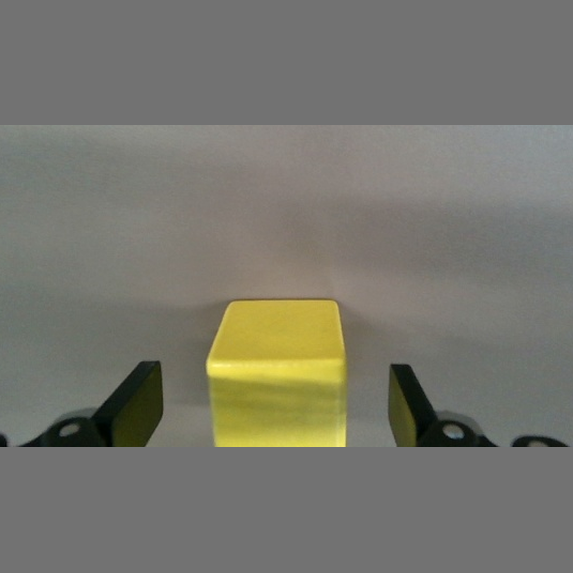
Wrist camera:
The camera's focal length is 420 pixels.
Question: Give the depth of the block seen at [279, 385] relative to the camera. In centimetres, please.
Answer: It's roughly 15.3 cm from the lens.

